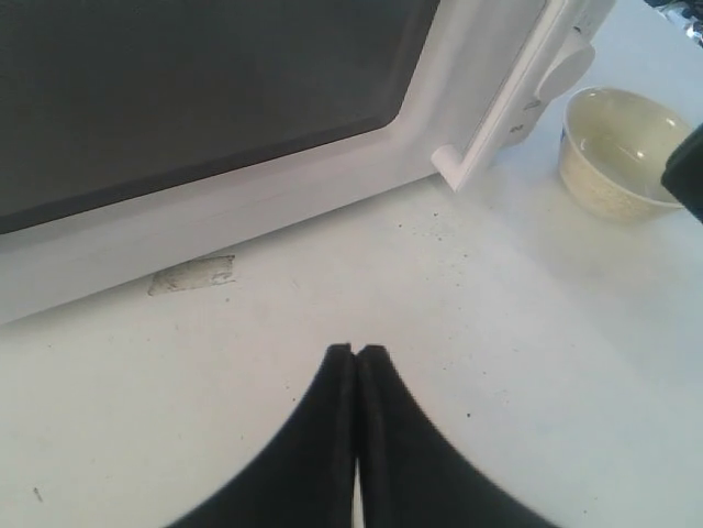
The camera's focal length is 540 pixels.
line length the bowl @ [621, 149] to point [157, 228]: 41 centimetres
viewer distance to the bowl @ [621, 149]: 49 centimetres
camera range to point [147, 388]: 30 centimetres
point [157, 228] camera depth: 29 centimetres
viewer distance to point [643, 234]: 46 centimetres
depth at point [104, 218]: 27 centimetres
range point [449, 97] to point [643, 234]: 23 centimetres
